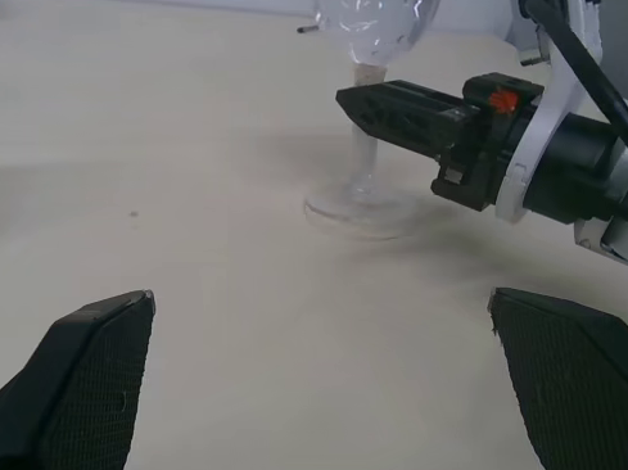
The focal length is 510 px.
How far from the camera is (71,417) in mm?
62

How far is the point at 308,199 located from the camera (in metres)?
0.311

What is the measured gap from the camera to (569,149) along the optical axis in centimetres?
22.1

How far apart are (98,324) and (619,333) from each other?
77 mm

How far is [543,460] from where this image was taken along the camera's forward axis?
0.084 m

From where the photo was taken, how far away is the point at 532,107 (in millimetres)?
235

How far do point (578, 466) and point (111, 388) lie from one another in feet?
0.233

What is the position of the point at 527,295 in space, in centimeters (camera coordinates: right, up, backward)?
(4.0, -1.2, -9.7)

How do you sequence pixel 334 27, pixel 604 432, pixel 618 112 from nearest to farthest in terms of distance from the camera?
pixel 604 432, pixel 618 112, pixel 334 27

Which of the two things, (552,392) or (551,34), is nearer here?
(552,392)

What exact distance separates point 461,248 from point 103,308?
9.83 inches

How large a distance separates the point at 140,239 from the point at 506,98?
0.186 metres

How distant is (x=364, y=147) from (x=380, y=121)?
0.116ft

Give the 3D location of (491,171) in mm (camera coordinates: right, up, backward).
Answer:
(82, 29, -241)

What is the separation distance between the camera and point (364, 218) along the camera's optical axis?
30.5 centimetres

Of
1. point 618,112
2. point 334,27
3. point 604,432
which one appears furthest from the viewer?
point 334,27

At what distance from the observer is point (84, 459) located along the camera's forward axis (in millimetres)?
65

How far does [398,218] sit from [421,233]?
0.017 meters

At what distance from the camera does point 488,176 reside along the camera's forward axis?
24.3 centimetres

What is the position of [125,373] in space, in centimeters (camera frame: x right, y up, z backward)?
(-3.2, -2.3, -8.2)

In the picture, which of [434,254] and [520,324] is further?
[434,254]

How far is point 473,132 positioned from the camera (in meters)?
0.241
